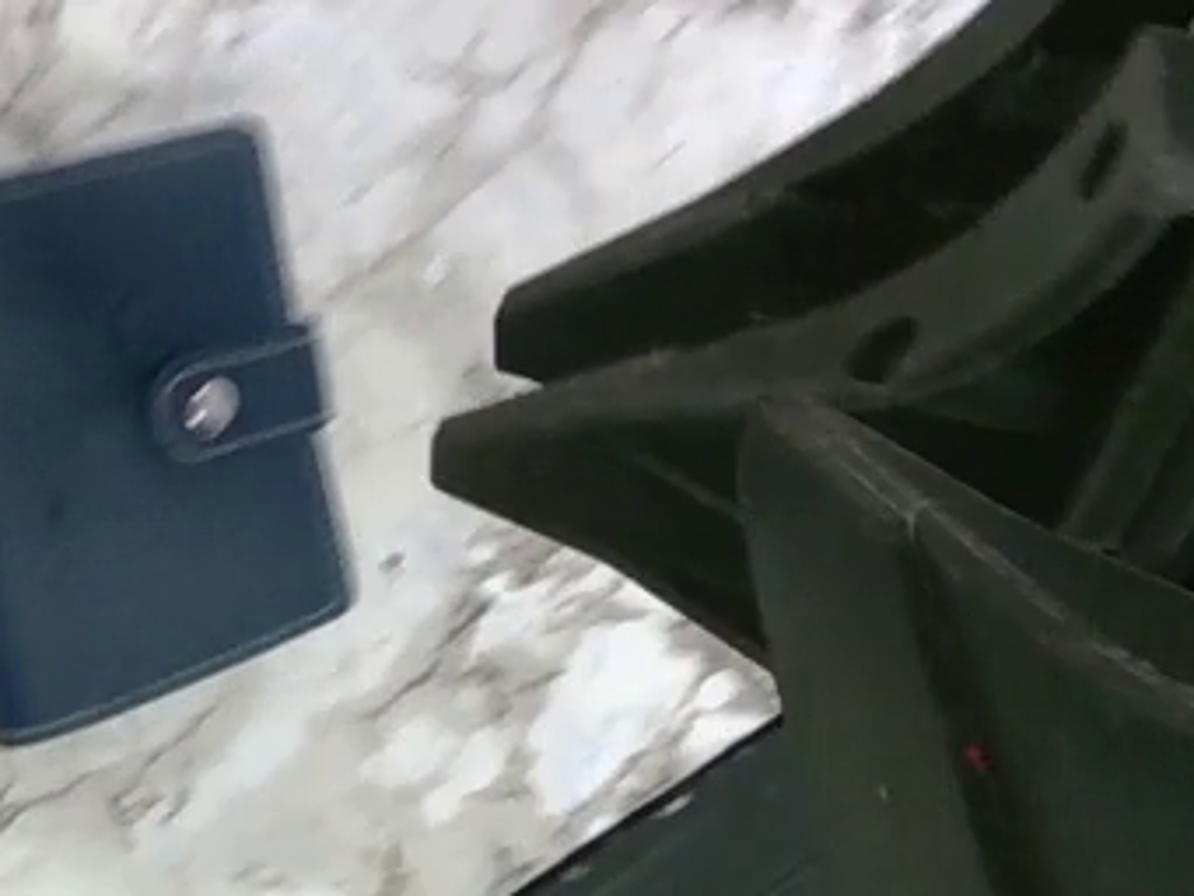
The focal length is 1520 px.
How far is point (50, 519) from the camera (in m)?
0.276
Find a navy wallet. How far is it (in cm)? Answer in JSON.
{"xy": [110, 348], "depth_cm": 28.2}
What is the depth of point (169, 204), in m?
0.287
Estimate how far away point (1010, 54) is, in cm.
17.7
